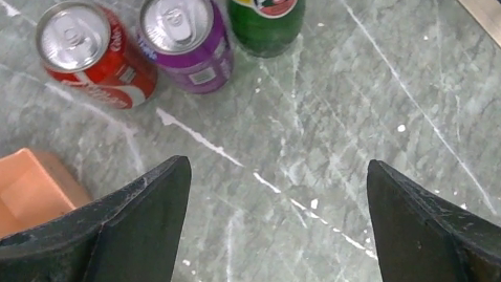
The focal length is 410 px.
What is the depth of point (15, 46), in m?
0.405
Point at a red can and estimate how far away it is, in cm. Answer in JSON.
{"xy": [86, 48], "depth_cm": 29.0}
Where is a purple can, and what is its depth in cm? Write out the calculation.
Position in the image: (183, 38)
Endpoints: (159, 68), (217, 7)
Size in the image = sqrt((217 - 159)^2 + (68 - 7)^2) = 84 px
Actual size: about 6.2 cm
Depth = focal length * actual size / size in the image = 410 * 6.2 / 84 = 30.3 cm
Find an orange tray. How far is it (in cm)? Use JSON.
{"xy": [23, 190], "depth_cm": 37.7}
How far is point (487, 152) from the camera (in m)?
0.400
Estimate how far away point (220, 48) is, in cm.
31.8
